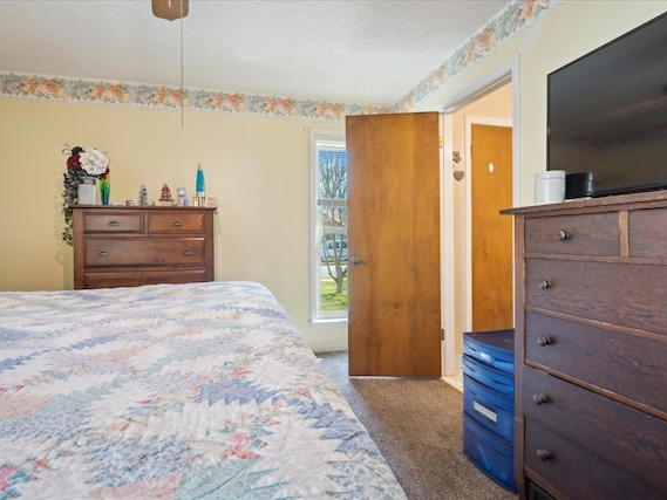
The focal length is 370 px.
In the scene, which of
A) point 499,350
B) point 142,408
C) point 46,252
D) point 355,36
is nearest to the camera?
point 142,408

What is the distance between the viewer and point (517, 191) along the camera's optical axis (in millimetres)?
2142

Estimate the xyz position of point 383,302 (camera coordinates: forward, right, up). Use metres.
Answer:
(2.90, 0.39, -0.41)

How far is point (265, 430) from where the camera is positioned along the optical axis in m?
0.55

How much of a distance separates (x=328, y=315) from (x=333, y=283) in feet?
1.07

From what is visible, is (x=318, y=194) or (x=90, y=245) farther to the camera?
(x=318, y=194)

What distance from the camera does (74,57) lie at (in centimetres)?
261

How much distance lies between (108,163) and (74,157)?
0.23 m

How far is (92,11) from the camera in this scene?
2079 mm

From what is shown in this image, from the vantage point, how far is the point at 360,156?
2898mm

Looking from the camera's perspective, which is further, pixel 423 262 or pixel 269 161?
pixel 269 161

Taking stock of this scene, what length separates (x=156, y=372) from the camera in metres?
0.77

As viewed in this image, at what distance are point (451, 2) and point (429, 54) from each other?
0.59 meters

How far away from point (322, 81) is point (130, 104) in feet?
5.50

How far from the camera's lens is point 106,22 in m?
2.20

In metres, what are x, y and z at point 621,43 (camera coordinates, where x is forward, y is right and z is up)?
(1.39, 1.05, 0.75)

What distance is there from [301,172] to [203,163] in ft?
3.00

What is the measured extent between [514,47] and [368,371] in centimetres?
238

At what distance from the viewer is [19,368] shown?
2.57 feet

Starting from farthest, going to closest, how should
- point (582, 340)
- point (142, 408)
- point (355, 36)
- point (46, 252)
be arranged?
point (46, 252) → point (355, 36) → point (582, 340) → point (142, 408)

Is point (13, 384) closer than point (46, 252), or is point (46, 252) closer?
point (13, 384)

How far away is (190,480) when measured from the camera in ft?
1.44

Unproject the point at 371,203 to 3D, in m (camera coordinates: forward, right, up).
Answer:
(2.89, 0.29, 0.37)
